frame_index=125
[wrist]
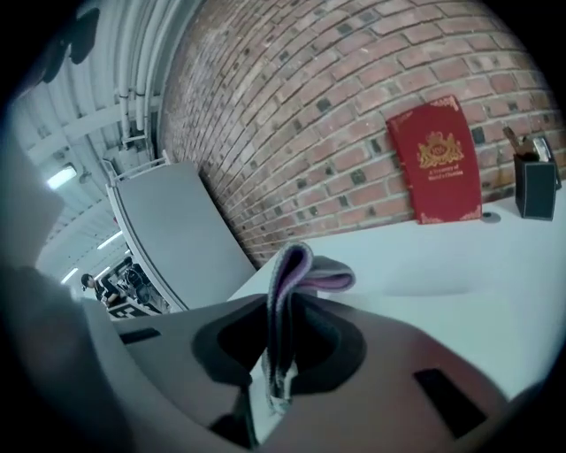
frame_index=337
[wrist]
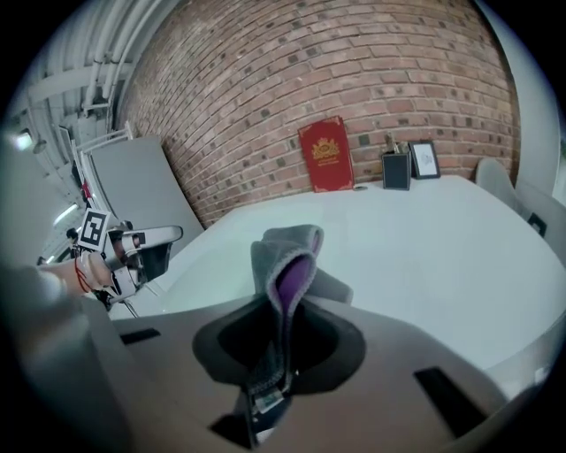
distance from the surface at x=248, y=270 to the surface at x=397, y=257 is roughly 31.0 cm
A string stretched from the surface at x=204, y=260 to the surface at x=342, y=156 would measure 61.0 cm.
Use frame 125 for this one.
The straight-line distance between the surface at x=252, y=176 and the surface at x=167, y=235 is 55.9 cm.
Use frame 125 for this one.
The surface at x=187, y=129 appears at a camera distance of 72.5 cm.
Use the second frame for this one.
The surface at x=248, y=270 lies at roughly 30.0 cm from the camera.
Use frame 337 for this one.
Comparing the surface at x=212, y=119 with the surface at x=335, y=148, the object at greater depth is the surface at x=212, y=119.
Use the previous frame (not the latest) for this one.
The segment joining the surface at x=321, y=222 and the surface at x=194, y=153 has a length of 102.5 cm.
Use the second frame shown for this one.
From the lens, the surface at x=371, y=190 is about 42.3 cm away.
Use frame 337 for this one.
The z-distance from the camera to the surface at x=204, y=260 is 40.1 cm.
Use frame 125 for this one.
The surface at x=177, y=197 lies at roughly 65.3 cm from the camera.
